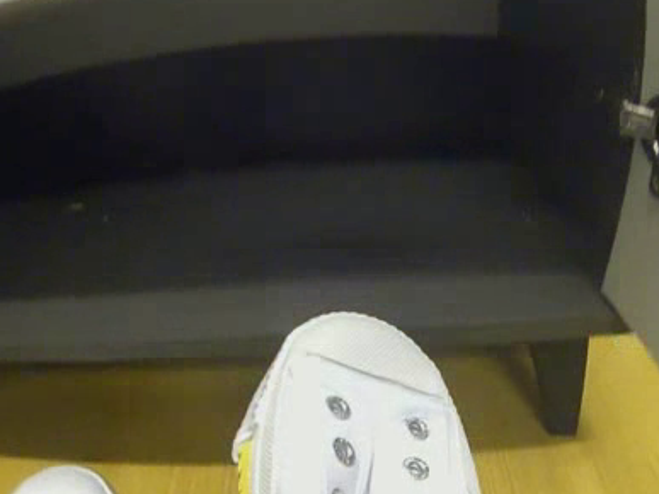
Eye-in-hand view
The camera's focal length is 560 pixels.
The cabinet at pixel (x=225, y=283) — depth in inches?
11.2
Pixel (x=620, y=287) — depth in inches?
9.5
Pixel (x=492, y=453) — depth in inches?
12.1
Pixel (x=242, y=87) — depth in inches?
17.8
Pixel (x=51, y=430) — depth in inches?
12.5
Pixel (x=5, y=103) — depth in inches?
16.6
